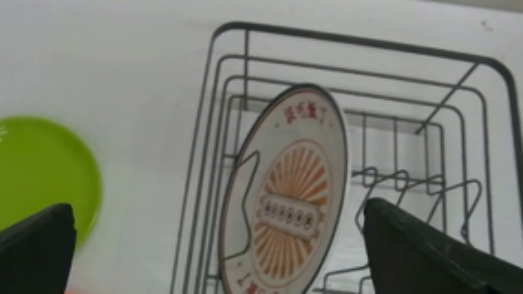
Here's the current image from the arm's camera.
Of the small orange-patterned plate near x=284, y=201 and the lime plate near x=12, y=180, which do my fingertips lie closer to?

the small orange-patterned plate

